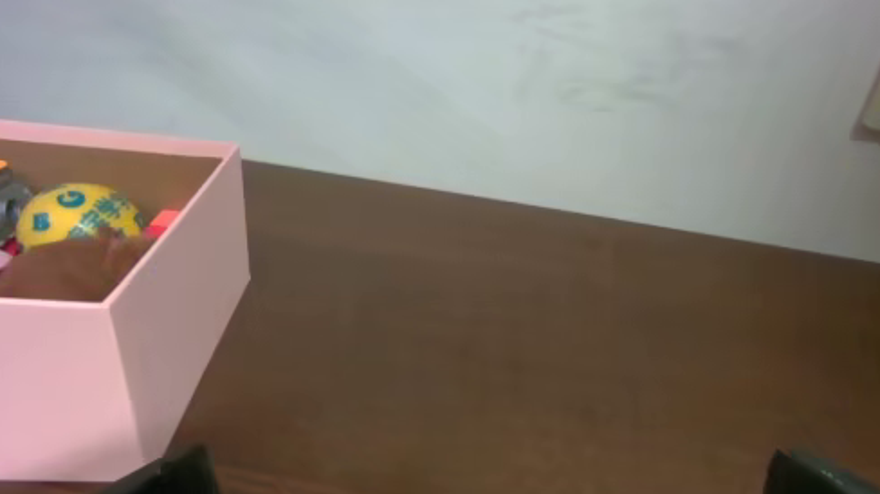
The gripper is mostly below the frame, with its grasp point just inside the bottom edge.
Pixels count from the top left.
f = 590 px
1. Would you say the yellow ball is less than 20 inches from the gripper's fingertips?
yes
